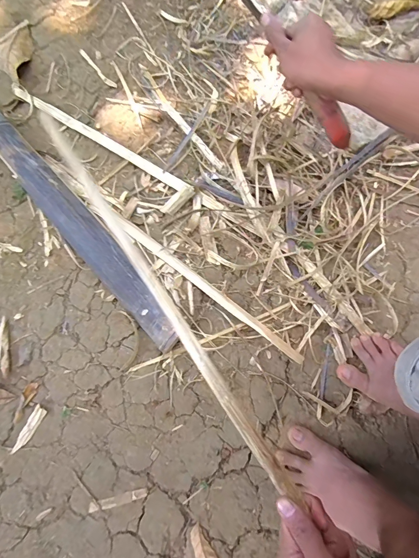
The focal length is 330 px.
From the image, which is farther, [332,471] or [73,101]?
[73,101]

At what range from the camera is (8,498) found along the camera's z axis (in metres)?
0.51

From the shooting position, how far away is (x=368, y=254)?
0.59 meters

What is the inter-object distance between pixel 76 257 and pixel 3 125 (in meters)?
0.30

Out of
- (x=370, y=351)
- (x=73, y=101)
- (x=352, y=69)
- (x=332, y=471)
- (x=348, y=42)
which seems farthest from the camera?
(x=73, y=101)

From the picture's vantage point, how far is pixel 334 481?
18.41 inches

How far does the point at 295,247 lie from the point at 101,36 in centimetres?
64.9

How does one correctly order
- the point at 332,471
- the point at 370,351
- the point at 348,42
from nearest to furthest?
the point at 332,471, the point at 370,351, the point at 348,42

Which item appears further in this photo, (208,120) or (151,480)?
(208,120)

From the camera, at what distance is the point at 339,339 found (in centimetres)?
54.5

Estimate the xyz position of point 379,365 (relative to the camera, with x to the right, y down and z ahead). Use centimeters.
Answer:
(27.6, 14.0, 53.4)

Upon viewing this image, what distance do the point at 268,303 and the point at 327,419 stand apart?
0.21 metres

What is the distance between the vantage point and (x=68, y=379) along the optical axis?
1.799 feet

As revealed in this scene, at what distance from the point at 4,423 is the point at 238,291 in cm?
44.0

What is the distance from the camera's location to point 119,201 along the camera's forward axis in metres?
0.60

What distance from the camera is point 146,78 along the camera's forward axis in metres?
0.69

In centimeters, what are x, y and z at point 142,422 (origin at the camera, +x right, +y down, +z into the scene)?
(-10.8, 23.2, 53.0)

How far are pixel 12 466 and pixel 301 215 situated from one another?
635mm

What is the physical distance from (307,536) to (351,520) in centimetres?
22.2

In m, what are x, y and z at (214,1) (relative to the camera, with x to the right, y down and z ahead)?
(0.011, -0.608, 0.720)

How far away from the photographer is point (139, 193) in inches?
23.79

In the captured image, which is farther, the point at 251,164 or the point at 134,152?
the point at 134,152

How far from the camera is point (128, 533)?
503 millimetres
